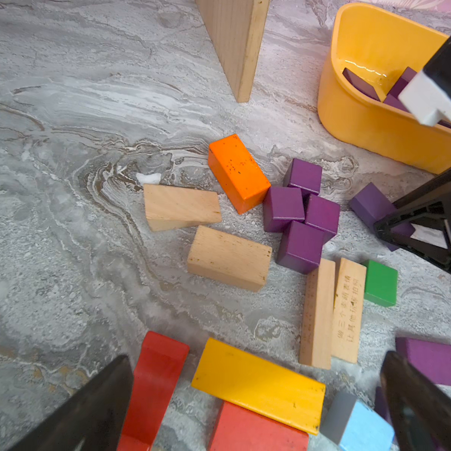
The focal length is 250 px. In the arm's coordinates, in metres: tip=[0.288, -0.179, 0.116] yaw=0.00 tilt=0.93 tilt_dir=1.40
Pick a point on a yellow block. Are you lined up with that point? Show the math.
Yellow block: at (259, 384)
Spot straight below the gripper: (227, 357)
Gap right in the image ≈ 0.023 m
Gap up in the image ≈ -0.016 m
Image right, in the arm's axes = (cos(yaw), sin(yaw)) = (cos(0.00), sin(0.00)) = (1.000, 0.000)
Image up, in the arm's axes = (-sin(yaw), cos(yaw)) = (0.000, 1.000)
Move = gap right × image right + gap up × image up = 0.023 × (1.000, 0.000) + (-0.016) × (0.000, 1.000) = (0.023, -0.016) m
New position = tip + move = (0.288, -0.179) + (0.023, -0.016) = (0.311, -0.195) m
Length of the move = √(0.023² + (-0.016)²) = 0.028 m
Lined up (within 0.02 m)? 0.028 ≥ 0.02, so no
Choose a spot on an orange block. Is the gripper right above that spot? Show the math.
Orange block: at (237, 173)
Spot straight below the gripper: (227, 357)
Gap right in the image ≈ 0.000 m
Gap up in the image ≈ 0.134 m
Image right, in the arm's axes = (cos(yaw), sin(yaw)) = (cos(0.00), sin(0.00)) = (1.000, 0.000)
Image up, in the arm's axes = (-sin(yaw), cos(yaw)) = (0.000, 1.000)
Move = gap right × image right + gap up × image up = 0.000 × (1.000, 0.000) + 0.134 × (0.000, 1.000) = (0.000, 0.134) m
New position = tip + move = (0.288, -0.179) + (0.000, 0.134) = (0.288, -0.045) m
Length of the move = √(0.000² + 0.134²) = 0.134 m
Lined up (within 0.02 m)? 0.134 ≥ 0.02, so no
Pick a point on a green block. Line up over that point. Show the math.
Green block: at (381, 282)
Spot straight below the gripper: (227, 357)
Gap right in the image ≈ 0.133 m
Gap up in the image ≈ 0.055 m
Image right, in the arm's axes = (cos(yaw), sin(yaw)) = (cos(0.00), sin(0.00)) = (1.000, 0.000)
Image up, in the arm's axes = (-sin(yaw), cos(yaw)) = (0.000, 1.000)
Move = gap right × image right + gap up × image up = 0.133 × (1.000, 0.000) + 0.055 × (0.000, 1.000) = (0.133, 0.055) m
New position = tip + move = (0.288, -0.179) + (0.133, 0.055) = (0.421, -0.124) m
Length of the move = √(0.133² + 0.055²) = 0.144 m
Lined up to begin with (within 0.02 m)? 0.144 ≥ 0.02, so no
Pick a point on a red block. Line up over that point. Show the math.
Red block: at (155, 386)
Spot straight below the gripper: (227, 357)
Gap right in the image ≈ -0.045 m
Gap up in the image ≈ -0.016 m
Image right, in the arm's axes = (cos(yaw), sin(yaw)) = (cos(0.00), sin(0.00)) = (1.000, 0.000)
Image up, in the arm's axes = (-sin(yaw), cos(yaw)) = (0.000, 1.000)
Move = gap right × image right + gap up × image up = -0.045 × (1.000, 0.000) + (-0.016) × (0.000, 1.000) = (-0.045, -0.016) m
New position = tip + move = (0.288, -0.179) + (-0.045, -0.016) = (0.243, -0.195) m
Length of the move = √((-0.045)² + (-0.016)²) = 0.048 m
Lined up to begin with (within 0.02 m)? 0.048 ≥ 0.02, so no
